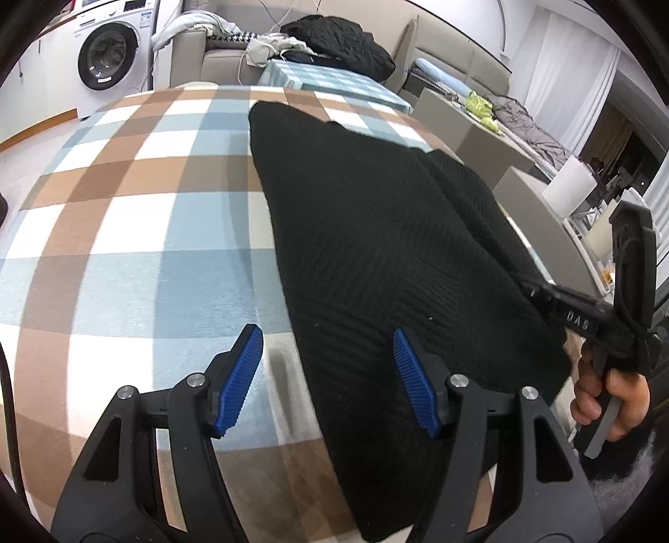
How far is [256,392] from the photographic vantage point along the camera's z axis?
0.14 m

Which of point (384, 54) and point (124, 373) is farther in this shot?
point (384, 54)

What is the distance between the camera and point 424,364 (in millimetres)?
85

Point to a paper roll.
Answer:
[568, 188]

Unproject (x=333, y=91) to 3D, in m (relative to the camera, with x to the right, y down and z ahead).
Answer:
(0.025, -0.782, 0.985)

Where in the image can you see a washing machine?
(106, 57)

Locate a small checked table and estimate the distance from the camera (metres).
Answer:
(326, 79), 1.060 metres

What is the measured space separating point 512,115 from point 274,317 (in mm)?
2999

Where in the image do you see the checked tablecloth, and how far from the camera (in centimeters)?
(125, 233), 17.1 centimeters

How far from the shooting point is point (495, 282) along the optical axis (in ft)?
0.66

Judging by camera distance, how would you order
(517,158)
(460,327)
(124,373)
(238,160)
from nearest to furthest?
(124,373) → (460,327) → (238,160) → (517,158)

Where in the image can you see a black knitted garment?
(376, 250)

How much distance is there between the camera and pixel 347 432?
0.12 m

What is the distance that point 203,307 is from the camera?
0.524 ft

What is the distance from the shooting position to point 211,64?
1.12 meters

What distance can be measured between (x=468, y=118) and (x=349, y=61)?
1044mm

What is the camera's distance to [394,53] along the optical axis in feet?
5.99

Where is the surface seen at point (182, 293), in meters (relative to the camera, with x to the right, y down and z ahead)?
(-0.103, 0.022, 0.160)

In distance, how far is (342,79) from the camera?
1.13m

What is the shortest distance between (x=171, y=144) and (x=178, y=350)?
0.26 m

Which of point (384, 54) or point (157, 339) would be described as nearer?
point (157, 339)

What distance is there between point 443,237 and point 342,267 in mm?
113
